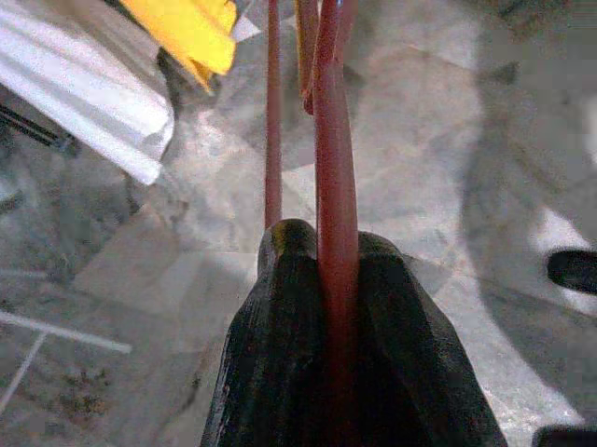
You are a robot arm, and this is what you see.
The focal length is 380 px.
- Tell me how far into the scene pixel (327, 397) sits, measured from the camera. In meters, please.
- ~0.063 meters
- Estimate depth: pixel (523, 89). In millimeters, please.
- ~765 millimeters
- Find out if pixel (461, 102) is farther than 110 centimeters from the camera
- no
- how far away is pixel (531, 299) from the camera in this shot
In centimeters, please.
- ~64.6 centimeters
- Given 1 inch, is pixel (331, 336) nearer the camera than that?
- no
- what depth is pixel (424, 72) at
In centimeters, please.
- ~84.8 centimeters
